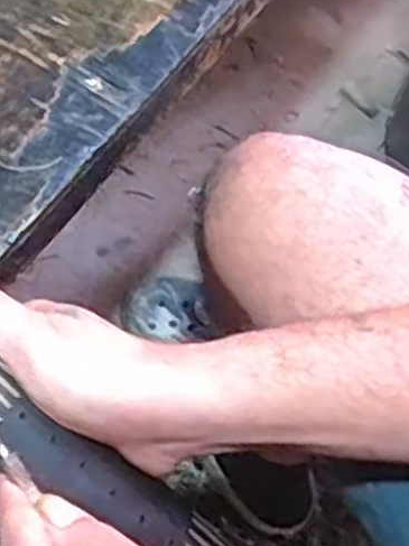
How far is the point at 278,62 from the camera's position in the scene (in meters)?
1.035

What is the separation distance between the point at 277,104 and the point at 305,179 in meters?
0.598

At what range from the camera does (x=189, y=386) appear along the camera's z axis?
0.367 metres

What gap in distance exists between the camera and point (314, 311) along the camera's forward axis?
43.5 cm

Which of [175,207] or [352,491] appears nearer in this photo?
[352,491]

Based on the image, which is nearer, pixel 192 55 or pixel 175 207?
pixel 192 55

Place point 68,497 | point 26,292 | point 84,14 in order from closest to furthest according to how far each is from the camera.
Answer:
1. point 68,497
2. point 84,14
3. point 26,292

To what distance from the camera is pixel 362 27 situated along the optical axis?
3.475ft

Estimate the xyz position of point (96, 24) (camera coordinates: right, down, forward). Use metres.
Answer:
(-0.059, -0.137, 0.443)

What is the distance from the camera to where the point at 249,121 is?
1.007 metres

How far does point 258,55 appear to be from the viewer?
1.035 meters

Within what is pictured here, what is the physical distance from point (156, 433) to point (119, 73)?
18.7 cm

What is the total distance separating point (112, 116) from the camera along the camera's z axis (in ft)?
1.398

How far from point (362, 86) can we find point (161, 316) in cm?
40.7

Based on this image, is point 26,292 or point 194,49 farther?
point 26,292

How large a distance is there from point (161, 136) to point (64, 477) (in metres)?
0.656

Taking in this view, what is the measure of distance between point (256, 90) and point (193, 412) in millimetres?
706

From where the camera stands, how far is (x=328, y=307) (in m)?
0.431

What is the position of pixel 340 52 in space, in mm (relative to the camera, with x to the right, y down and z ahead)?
(175, -284, 1061)

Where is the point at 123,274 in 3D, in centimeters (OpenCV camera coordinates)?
(-9.2, 0.1, 94.6)

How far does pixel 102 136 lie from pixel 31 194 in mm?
48

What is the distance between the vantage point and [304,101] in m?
1.028

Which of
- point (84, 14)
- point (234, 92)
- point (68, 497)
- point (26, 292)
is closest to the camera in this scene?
point (68, 497)
